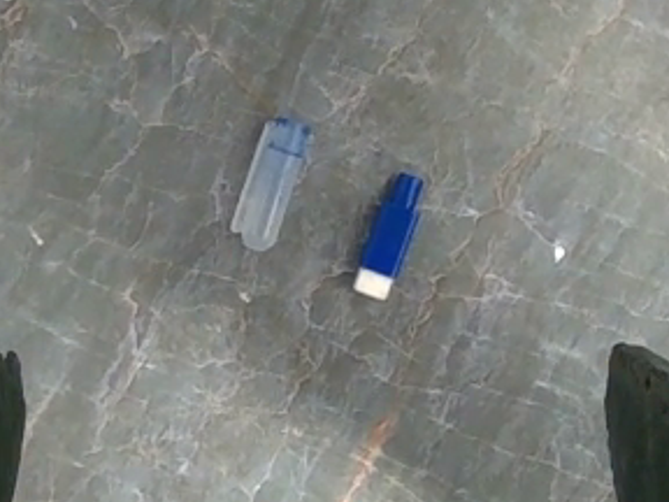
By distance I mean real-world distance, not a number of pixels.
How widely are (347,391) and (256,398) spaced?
0.03 m

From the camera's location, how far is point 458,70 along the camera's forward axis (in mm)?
333

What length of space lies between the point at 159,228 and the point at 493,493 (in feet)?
0.48

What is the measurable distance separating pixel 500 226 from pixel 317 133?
0.227 feet

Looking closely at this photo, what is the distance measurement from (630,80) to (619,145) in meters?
0.02

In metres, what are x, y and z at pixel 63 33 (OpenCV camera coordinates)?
(-0.089, -0.071, 0.326)

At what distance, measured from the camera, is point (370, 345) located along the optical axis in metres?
0.34

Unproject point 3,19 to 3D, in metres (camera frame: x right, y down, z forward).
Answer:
(-0.108, -0.075, 0.325)

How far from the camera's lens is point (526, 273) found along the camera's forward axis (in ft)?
1.12

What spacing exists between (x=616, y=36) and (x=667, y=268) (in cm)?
8.0

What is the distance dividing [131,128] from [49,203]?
37mm

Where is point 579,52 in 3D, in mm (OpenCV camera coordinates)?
(81, -66, 334)

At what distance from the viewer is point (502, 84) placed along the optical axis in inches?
13.16

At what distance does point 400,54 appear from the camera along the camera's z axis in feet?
1.09

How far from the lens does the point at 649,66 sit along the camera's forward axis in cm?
33.6

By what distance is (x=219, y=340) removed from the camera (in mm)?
339

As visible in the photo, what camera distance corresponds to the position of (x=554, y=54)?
33.4 cm

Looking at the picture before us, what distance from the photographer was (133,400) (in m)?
0.34
